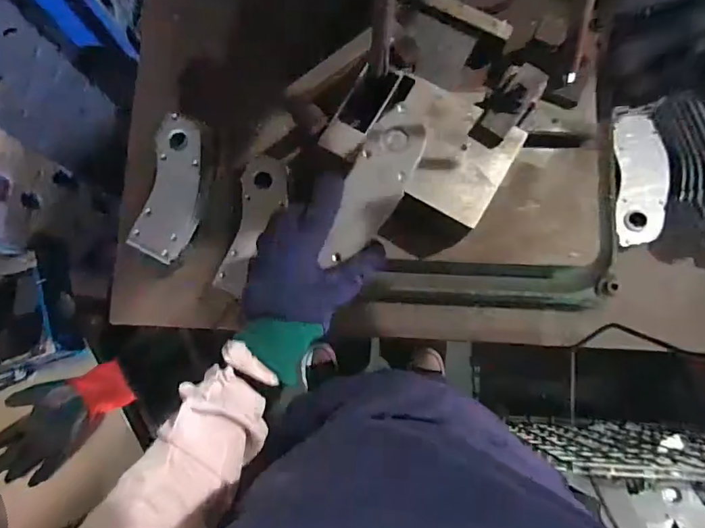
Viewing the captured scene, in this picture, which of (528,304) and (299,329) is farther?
(528,304)

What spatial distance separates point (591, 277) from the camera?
57.6 centimetres

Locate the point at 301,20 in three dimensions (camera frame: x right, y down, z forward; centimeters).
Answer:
(-7.1, -34.0, 68.0)

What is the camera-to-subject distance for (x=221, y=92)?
26.97 inches

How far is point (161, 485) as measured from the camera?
359 mm

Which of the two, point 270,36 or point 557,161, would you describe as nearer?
point 557,161

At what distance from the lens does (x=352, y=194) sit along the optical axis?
45.6 centimetres

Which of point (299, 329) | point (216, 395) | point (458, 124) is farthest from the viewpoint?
point (458, 124)

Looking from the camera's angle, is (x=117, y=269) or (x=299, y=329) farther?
(x=117, y=269)

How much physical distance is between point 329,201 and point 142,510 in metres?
0.29

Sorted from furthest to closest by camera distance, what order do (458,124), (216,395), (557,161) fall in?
(557,161) → (458,124) → (216,395)

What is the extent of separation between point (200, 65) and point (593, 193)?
535 millimetres

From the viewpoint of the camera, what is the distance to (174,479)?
363mm

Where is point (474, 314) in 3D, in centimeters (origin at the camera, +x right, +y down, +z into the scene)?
(14.5, 6.1, 59.7)

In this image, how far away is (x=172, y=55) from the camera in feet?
2.16

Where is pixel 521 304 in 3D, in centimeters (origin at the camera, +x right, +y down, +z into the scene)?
(19.5, 4.7, 57.9)

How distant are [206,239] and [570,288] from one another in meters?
0.49

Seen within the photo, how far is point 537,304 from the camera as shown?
1.897 ft

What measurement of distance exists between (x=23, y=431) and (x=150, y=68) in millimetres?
558

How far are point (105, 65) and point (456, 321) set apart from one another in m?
0.81

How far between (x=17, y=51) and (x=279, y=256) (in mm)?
663

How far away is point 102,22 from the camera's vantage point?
2.679 feet

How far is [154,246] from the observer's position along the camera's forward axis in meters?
0.58
